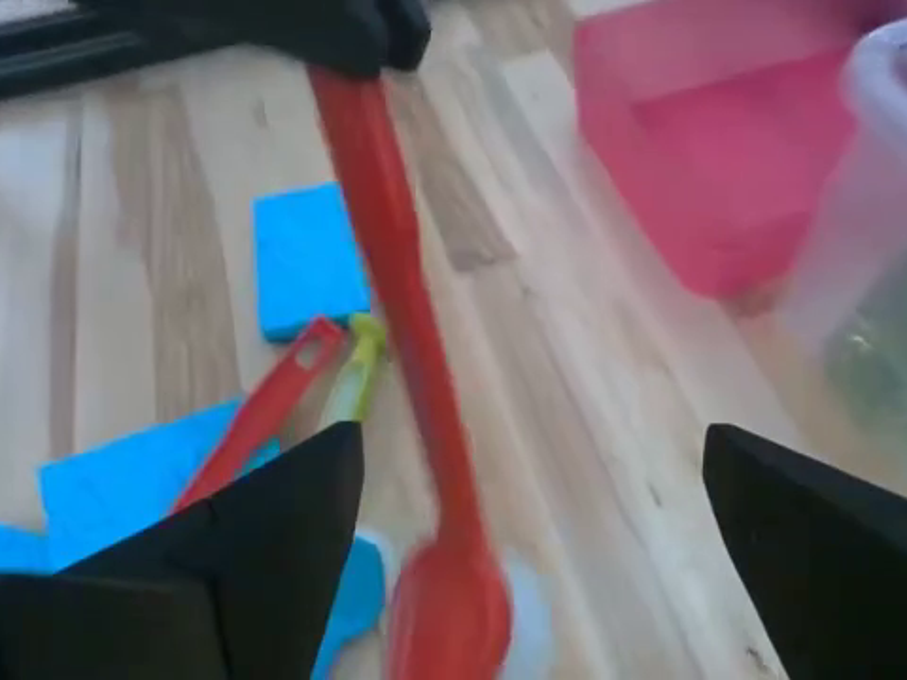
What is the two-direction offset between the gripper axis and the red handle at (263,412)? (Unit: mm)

left by 113; down by 78

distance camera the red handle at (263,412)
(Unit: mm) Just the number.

295

